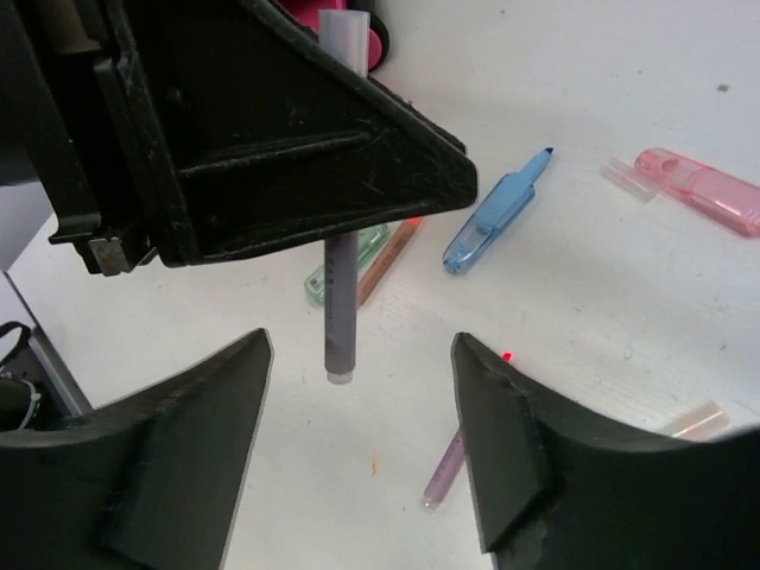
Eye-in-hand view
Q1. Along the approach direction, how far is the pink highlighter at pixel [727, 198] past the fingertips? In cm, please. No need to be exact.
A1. 13 cm

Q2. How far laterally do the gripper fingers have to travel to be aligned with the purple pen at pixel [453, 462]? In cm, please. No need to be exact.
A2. Right 5 cm

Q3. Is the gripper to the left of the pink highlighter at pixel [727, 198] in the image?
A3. Yes

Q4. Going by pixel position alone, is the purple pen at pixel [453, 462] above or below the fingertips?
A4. Below

